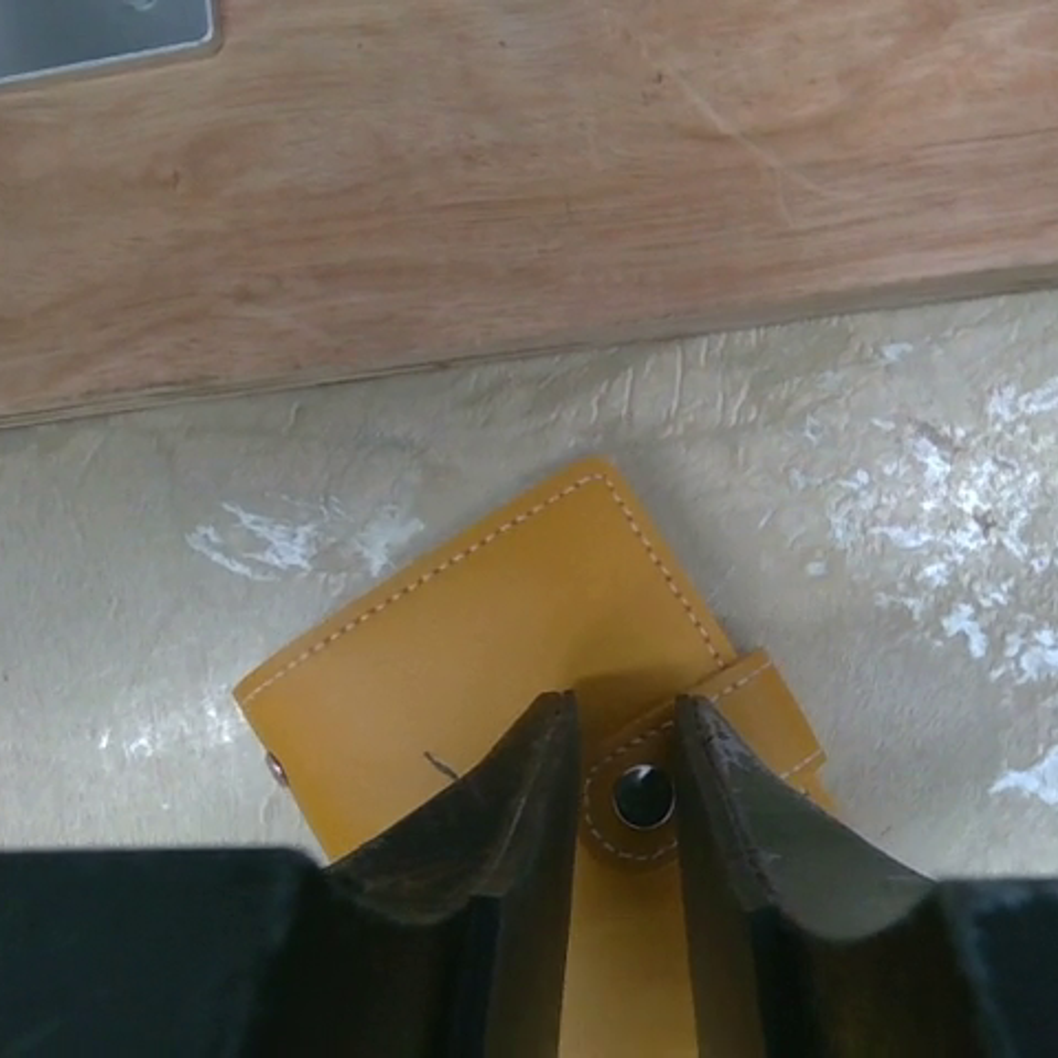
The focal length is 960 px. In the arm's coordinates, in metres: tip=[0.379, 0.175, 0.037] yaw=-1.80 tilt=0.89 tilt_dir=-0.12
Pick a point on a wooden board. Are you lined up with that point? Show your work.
Wooden board: at (461, 197)
Going straight down, the gripper lands at: (630, 709)
Error right in the picture ≈ -0.032 m
Error up in the picture ≈ 0.089 m
Picture right, in the arm's axes = (cos(yaw), sin(yaw)) = (cos(-1.80), sin(-1.80)) = (-0.227, -0.974)
Picture up, in the arm's axes = (-sin(yaw), cos(yaw)) = (0.974, -0.227)
Move = error right * picture right + error up * picture up = -0.032 * (-0.227, -0.974) + 0.089 * (0.974, -0.227) = (0.094, 0.011) m
New position = tip + move = (0.379, 0.175) + (0.094, 0.011) = (0.473, 0.186) m
Distance to move = sqrt(0.094^2 + 0.011^2) = 0.095 m
Lined up (within 0.02 m)? 0.095 >= 0.02, so no
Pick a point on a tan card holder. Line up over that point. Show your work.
Tan card holder: at (461, 640)
Going straight down, the gripper lands at: (630, 709)
Error right in the picture ≈ -0.028 m
Error up in the picture ≈ 0.011 m
Picture right, in the arm's axes = (cos(yaw), sin(yaw)) = (cos(-1.80), sin(-1.80)) = (-0.227, -0.974)
Picture up, in the arm's axes = (-sin(yaw), cos(yaw)) = (0.974, -0.227)
Move = error right * picture right + error up * picture up = -0.028 * (-0.227, -0.974) + 0.011 * (0.974, -0.227) = (0.017, 0.025) m
New position = tip + move = (0.379, 0.175) + (0.017, 0.025) = (0.396, 0.200) m
Distance to move = sqrt(0.017^2 + 0.025^2) = 0.030 m
Lined up before the move (within 0.02 m)? 0.030 >= 0.02, so no
